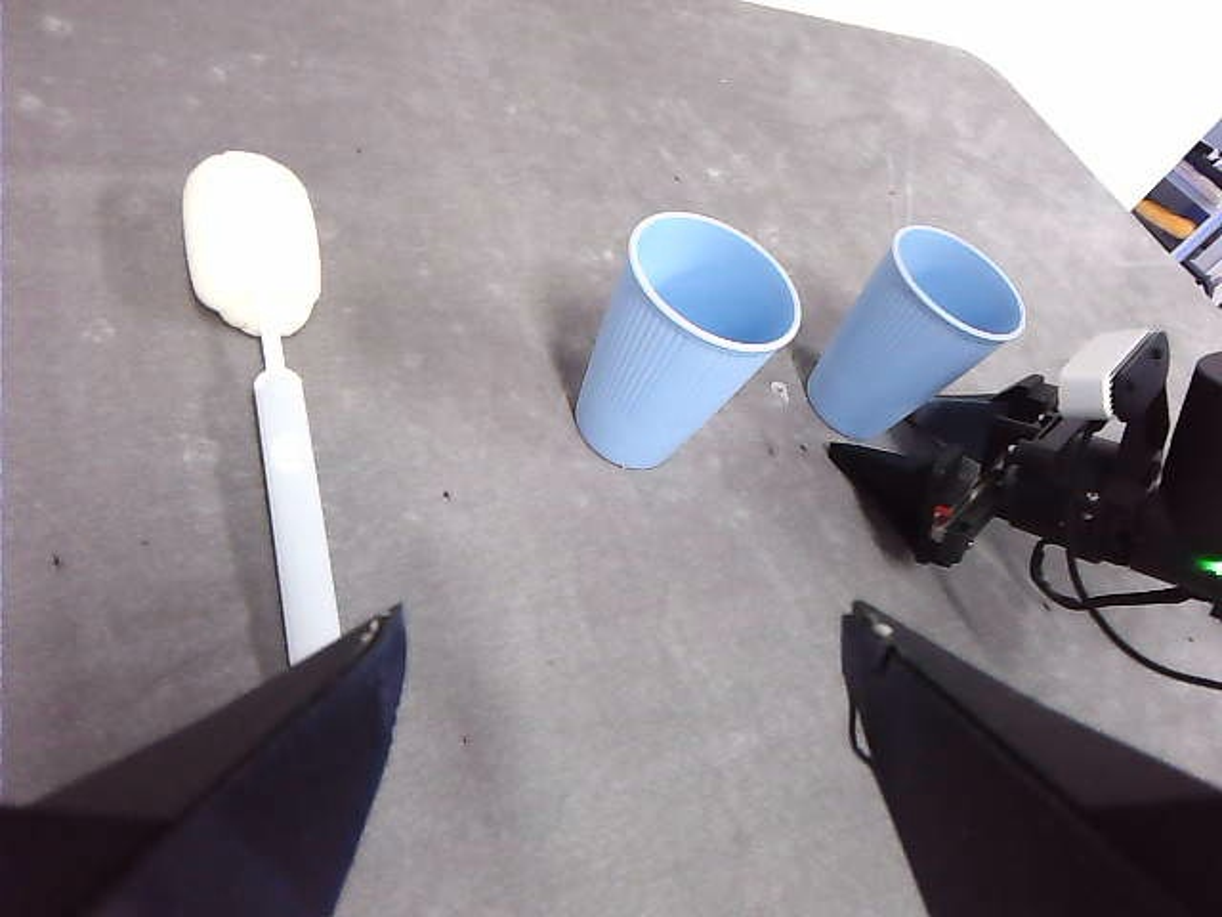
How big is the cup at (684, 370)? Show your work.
True span ~ 12.1 cm
Edge pixels: (652, 466), (732, 228)
Span in pixels = sqrt((732 - 652)**2 + (466 - 228)**2) = 251 px
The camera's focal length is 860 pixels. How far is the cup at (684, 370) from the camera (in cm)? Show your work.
Distance = focal length * true span / span in pixels = 860 * 12.1 / 251 = 41.5 cm
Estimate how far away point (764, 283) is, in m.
0.410
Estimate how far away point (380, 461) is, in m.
0.384
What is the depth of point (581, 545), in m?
0.399
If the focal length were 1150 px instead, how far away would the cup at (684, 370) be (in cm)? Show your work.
Distance = focal length * true span / span in pixels = 1150 * 12.1 / 251 = 55.4 cm
